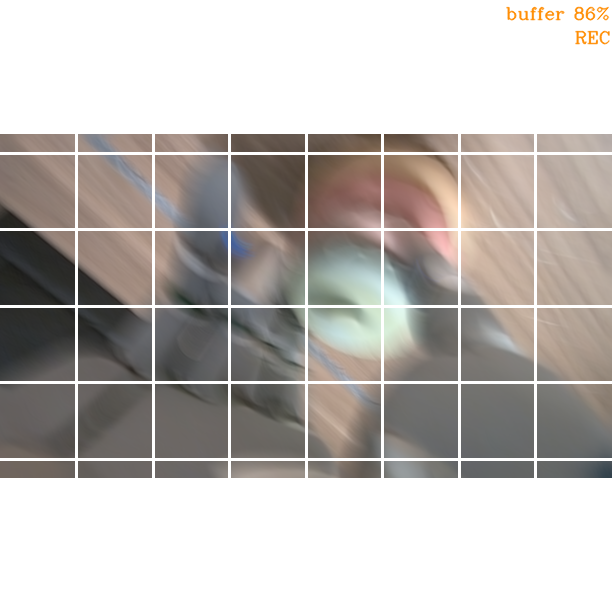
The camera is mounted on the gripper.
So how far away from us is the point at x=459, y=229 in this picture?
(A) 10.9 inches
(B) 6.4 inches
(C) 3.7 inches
(B)
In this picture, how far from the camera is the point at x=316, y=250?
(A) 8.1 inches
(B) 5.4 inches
(B)
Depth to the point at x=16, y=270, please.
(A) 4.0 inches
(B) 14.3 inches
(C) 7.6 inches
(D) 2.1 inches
(B)
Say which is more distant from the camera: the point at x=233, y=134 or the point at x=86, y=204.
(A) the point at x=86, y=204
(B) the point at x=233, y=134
(A)
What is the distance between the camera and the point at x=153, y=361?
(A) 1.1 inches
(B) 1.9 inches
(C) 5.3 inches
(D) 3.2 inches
(D)
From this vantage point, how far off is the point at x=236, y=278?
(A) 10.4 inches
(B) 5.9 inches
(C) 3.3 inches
(C)
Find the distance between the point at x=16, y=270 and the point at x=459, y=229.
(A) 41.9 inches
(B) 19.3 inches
(B)
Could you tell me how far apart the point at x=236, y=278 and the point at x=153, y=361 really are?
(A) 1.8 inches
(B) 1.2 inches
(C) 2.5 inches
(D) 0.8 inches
(B)
